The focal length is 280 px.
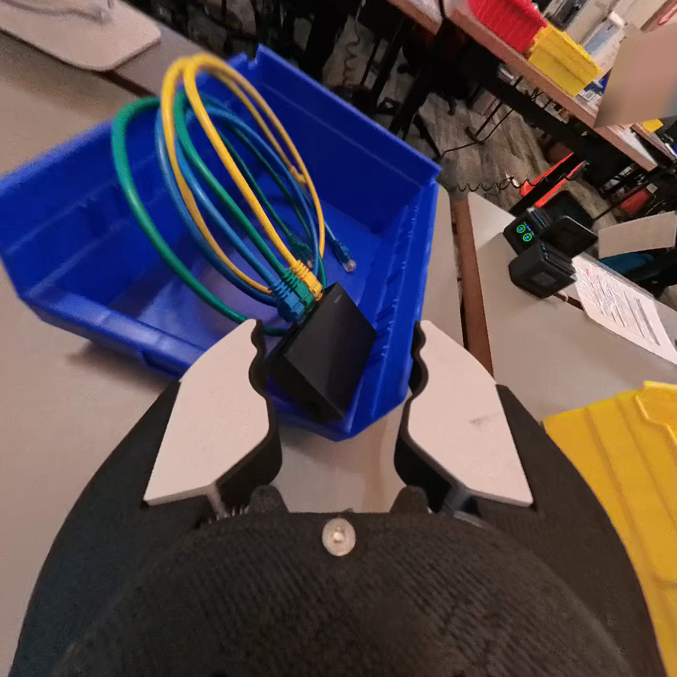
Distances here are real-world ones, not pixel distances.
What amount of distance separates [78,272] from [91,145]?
0.237ft

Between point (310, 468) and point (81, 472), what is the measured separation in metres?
0.142

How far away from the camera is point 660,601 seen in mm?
213

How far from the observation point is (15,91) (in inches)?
10.26

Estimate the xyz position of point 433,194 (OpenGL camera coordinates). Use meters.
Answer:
(0.093, 0.140, -0.277)

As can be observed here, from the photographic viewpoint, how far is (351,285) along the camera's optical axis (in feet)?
1.041

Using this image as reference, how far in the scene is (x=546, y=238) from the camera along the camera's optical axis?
16.72 inches

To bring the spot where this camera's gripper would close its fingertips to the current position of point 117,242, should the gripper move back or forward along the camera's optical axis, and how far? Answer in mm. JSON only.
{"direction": "forward", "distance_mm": 50}

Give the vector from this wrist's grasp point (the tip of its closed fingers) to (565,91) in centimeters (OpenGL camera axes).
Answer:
(97.2, 104.9, -107.2)

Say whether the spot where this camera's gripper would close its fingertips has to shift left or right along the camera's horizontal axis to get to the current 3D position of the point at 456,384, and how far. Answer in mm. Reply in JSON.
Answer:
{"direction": "right", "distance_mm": 36}

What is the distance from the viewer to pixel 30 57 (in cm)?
28.3

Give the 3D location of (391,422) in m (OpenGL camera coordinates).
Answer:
(0.050, -0.079, -0.265)

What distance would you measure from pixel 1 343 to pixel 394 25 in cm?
164.9

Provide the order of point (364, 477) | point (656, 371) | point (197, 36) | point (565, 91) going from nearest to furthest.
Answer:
point (364, 477) < point (656, 371) < point (565, 91) < point (197, 36)

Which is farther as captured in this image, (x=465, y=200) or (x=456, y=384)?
(x=465, y=200)

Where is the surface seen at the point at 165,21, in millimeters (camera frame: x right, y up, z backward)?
(-936, 1714, -1535)

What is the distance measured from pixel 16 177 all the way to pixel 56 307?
6.3 cm

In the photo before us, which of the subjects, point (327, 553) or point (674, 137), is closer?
point (327, 553)

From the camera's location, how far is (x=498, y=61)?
1.183m

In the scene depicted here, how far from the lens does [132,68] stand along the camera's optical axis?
1.099 ft

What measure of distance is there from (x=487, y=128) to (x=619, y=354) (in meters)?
3.744

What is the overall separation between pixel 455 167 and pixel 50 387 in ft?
9.399

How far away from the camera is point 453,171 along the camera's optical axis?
232.2 centimetres

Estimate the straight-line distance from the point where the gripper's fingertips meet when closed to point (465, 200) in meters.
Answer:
0.492

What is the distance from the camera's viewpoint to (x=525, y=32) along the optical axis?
1114 millimetres

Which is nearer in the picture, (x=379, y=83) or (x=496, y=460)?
(x=496, y=460)

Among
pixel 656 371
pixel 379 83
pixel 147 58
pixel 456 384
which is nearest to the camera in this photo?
pixel 456 384
